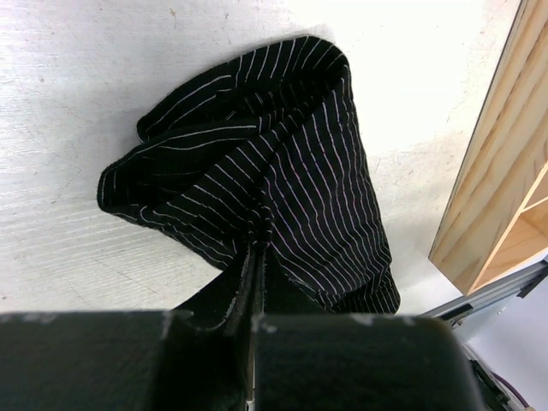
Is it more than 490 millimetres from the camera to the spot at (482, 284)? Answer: No.
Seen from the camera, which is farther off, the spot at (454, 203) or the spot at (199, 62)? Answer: The spot at (454, 203).
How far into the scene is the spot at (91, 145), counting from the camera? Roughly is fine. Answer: 124 millimetres.
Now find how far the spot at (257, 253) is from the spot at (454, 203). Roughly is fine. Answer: 217 millimetres.
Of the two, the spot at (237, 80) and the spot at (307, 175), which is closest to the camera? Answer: The spot at (237, 80).
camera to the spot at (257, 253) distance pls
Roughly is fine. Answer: 126 millimetres.
